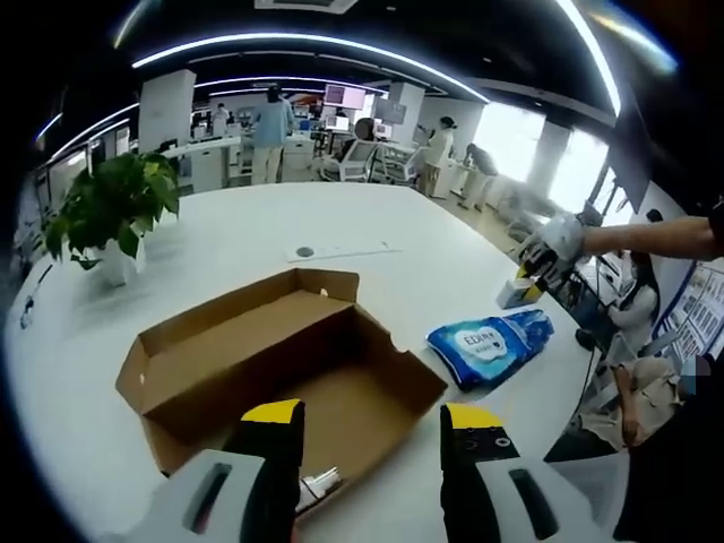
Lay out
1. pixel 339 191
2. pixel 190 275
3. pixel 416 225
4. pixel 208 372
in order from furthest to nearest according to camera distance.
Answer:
1. pixel 339 191
2. pixel 416 225
3. pixel 190 275
4. pixel 208 372

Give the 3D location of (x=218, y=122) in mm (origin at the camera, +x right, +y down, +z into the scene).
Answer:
(-2938, -3284, 2961)

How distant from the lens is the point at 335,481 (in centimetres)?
18.7

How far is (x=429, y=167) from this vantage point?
2792mm

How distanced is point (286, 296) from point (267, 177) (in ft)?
8.22

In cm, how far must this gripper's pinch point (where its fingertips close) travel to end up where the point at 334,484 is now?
16.1

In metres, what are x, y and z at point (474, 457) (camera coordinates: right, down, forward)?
(0.036, 0.058, 0.064)

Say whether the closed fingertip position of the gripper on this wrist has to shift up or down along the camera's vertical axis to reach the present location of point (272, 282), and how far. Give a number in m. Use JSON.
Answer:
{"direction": "up", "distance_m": 0.069}

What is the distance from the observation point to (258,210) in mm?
652

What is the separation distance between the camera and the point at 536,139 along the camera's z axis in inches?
111.39

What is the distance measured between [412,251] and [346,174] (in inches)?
81.78

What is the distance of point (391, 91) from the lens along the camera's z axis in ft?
12.74

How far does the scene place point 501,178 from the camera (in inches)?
143.02

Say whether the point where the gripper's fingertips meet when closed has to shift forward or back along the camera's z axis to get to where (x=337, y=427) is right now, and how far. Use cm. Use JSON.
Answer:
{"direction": "forward", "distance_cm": 12.9}

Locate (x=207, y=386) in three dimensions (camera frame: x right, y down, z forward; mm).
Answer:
(-163, 92, 182)

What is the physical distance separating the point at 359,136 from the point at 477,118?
3.41m

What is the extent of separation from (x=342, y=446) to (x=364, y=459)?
0.03 meters

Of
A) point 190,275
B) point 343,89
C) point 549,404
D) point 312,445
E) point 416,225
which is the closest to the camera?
point 312,445

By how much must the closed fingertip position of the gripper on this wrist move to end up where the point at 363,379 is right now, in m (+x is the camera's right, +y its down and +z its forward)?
(-0.009, 0.067, 0.187)

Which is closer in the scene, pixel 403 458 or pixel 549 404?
pixel 403 458

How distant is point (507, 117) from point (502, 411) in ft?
16.84

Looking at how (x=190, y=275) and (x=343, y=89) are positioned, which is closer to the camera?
(x=190, y=275)

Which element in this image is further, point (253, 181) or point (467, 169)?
point (467, 169)

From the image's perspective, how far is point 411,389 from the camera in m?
0.27

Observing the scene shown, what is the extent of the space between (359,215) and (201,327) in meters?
0.58

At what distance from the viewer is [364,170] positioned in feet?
7.93

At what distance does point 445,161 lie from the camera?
2.76 metres
